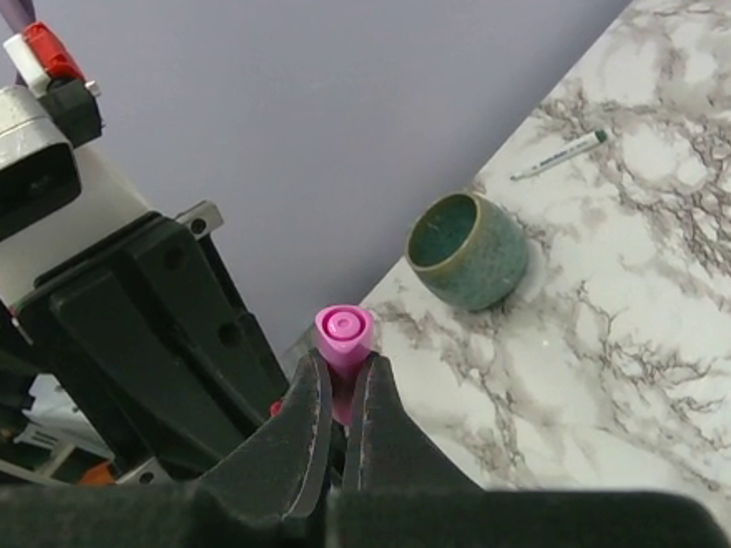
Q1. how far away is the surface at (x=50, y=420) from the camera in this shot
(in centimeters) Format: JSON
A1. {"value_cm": 54.6}

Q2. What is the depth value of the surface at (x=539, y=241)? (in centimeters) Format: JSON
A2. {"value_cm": 64.6}

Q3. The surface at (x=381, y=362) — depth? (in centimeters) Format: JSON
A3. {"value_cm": 13.7}

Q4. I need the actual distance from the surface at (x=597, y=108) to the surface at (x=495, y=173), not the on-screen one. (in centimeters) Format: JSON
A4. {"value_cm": 13.0}

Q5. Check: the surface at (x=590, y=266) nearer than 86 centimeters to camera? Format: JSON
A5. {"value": true}

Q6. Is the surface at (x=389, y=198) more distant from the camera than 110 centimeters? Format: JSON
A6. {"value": false}

